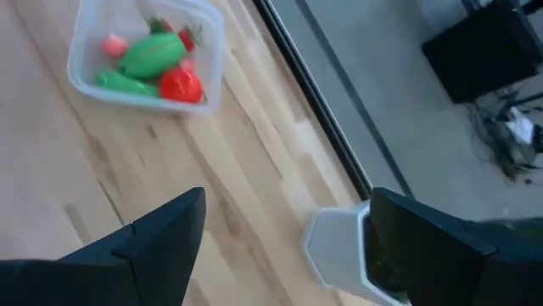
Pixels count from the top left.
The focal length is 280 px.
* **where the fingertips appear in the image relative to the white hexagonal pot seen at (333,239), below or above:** Above.
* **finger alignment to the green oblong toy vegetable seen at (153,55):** Left 6 inches and up 2 inches.
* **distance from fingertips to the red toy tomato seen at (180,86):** 12 inches.
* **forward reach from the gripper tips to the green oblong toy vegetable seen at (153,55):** 11 inches.
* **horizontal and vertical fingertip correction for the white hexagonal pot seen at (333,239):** Right 3 inches and down 7 inches.
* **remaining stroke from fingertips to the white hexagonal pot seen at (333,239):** 8 inches.
